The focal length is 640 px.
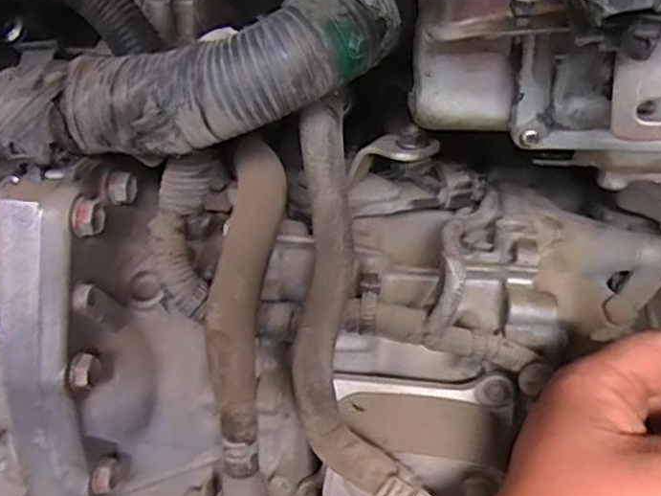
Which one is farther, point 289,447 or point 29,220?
point 289,447

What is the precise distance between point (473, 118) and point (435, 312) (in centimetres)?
12.0

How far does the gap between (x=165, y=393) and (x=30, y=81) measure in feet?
0.617

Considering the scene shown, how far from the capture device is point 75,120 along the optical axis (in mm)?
266

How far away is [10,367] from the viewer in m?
0.319

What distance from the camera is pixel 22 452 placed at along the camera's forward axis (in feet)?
1.146

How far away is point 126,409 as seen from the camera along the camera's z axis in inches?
13.73

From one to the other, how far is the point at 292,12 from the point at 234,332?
0.507 ft

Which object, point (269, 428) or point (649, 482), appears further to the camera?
point (269, 428)

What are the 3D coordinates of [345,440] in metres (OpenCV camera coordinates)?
(0.007, 0.092, 0.317)

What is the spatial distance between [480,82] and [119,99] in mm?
145

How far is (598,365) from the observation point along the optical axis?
0.985ft

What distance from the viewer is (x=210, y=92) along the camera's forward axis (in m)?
0.247

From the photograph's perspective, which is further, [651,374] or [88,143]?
[651,374]

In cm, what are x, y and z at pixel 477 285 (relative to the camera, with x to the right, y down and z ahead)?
(8.7, 2.2, 39.1)

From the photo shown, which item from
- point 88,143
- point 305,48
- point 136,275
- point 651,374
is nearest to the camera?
point 305,48

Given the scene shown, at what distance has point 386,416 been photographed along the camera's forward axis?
0.363 m

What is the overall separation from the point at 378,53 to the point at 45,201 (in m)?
0.174

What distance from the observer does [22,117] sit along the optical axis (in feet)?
0.850

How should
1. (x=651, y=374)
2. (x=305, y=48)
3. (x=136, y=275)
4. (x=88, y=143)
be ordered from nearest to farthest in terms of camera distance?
1. (x=305, y=48)
2. (x=88, y=143)
3. (x=651, y=374)
4. (x=136, y=275)

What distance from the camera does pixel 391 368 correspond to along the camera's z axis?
40.5cm

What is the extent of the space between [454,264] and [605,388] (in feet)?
0.305

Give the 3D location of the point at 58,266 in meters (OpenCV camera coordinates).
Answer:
(-0.132, 0.009, 0.307)
